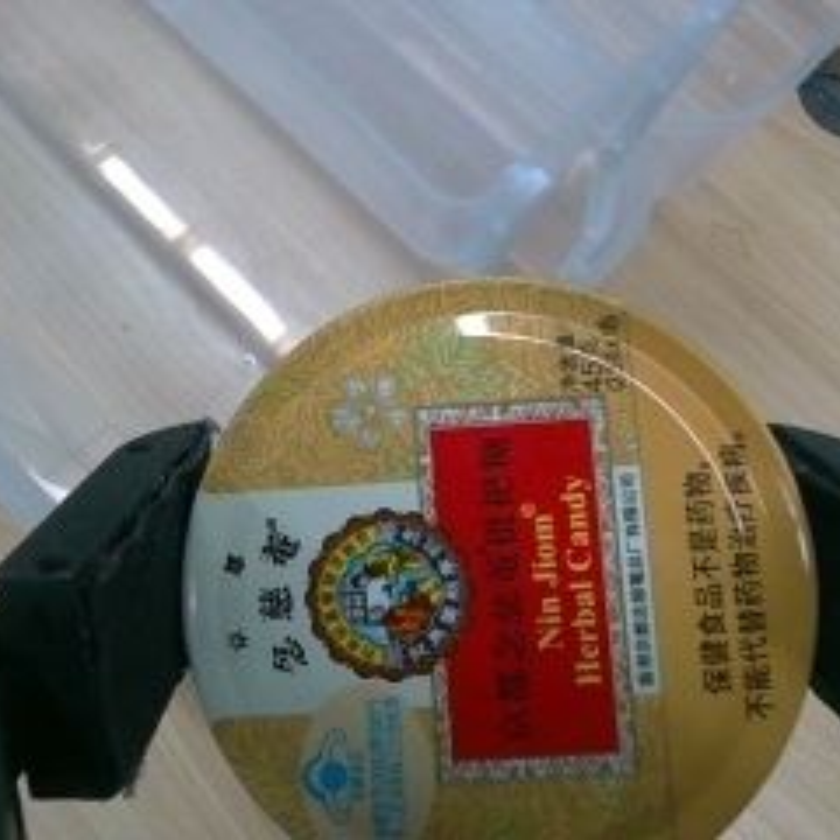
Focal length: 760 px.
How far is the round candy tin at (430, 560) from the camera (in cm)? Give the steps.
Actual size: about 6.0 cm
Endpoints: (187, 560), (810, 560)
Size in pixels = 810 - 187 = 623 px
Depth = focal length * actual size / size in pixels = 760 * 6.0 / 623 = 7.3 cm
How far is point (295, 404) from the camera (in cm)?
7.5
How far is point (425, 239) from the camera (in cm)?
31.0
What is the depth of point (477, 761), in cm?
7.0
